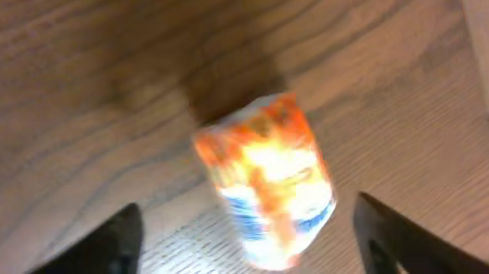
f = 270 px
> How far left or right, up or down, and forward or back must the fingertips move to reach the snack bag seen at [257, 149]?
It's 0.3 inches to the right, 0.3 inches up and 1.4 inches forward.
